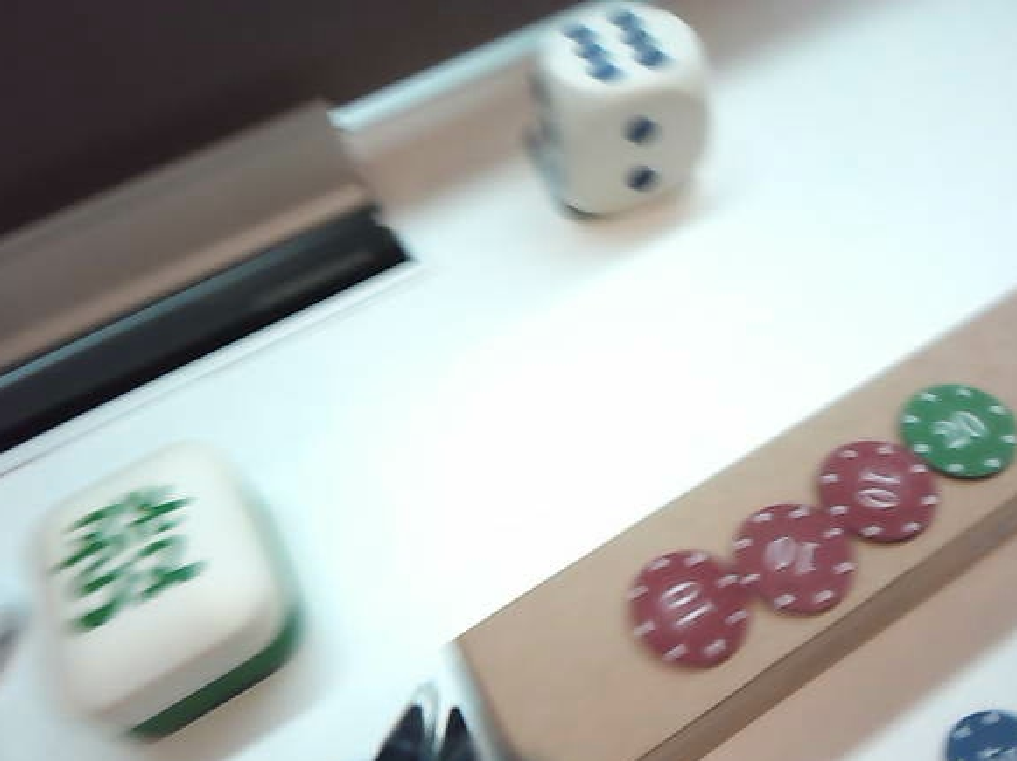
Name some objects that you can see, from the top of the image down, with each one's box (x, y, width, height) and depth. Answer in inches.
white die: [534, 3, 175, 212]; 15.8 in
red poker chip: [819, 441, 121, 101]; 10.7 in
red poker chip: [733, 504, 123, 110]; 10.4 in
red poker chip: [627, 551, 122, 116]; 10.2 in

